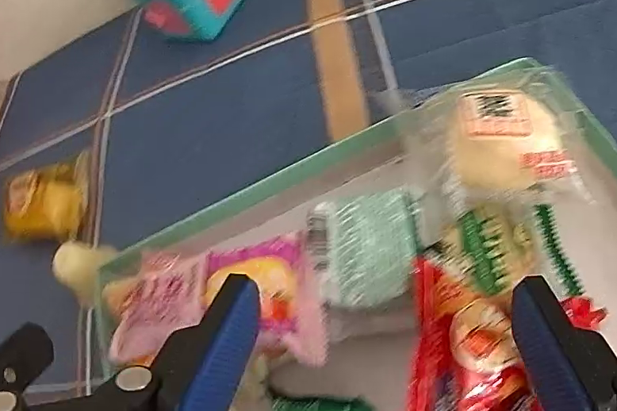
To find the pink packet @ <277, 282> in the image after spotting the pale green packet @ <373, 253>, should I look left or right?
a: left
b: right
a: left
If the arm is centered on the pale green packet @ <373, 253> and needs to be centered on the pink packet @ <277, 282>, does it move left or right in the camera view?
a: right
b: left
b: left
